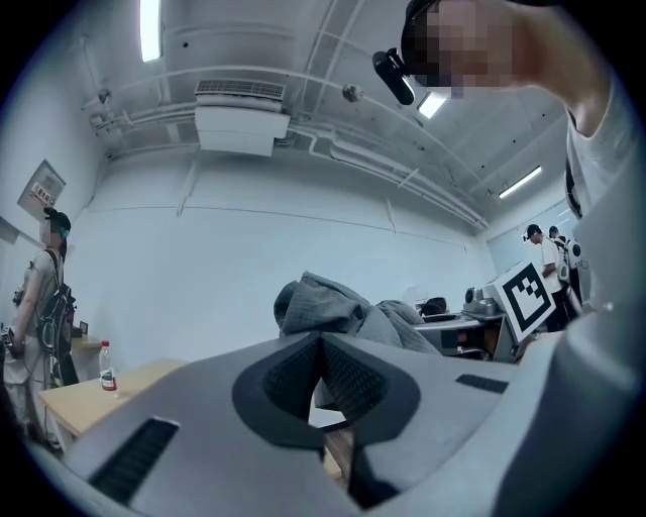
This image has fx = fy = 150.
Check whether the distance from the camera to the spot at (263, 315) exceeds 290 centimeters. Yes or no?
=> No
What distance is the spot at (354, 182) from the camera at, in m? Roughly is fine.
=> 2.21 meters
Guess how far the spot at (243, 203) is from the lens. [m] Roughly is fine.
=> 1.48 meters
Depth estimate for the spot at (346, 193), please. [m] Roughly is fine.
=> 2.05 meters
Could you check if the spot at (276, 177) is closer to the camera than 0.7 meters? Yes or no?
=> No
